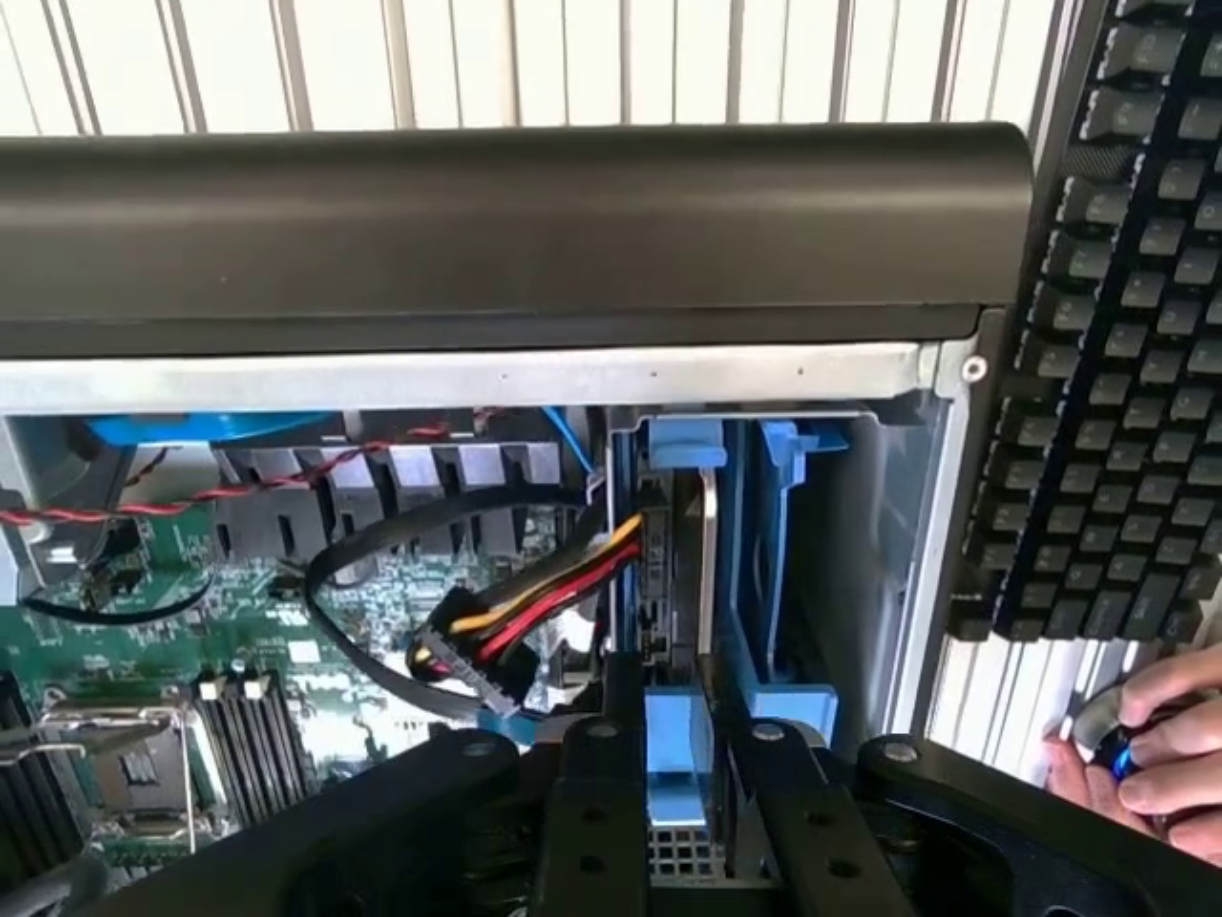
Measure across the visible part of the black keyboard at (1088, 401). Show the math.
True span ≈ 24.7 cm
Endpoints: (1086, 636), (1092, 36)
Span in the image = √((1092 − 1086)² + (636 − 36)²) = 600 px
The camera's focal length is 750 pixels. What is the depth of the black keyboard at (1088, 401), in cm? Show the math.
Depth = focal length × true span ÷ span in the image = 750 × 24.7 ÷ 600 = 30.9 cm
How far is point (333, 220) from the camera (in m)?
0.131
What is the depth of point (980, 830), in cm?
8.9
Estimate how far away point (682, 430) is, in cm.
16.3
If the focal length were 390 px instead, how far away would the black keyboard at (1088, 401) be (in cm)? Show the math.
Depth = focal length × true span ÷ span in the image = 390 × 24.7 ÷ 600 = 16.1 cm
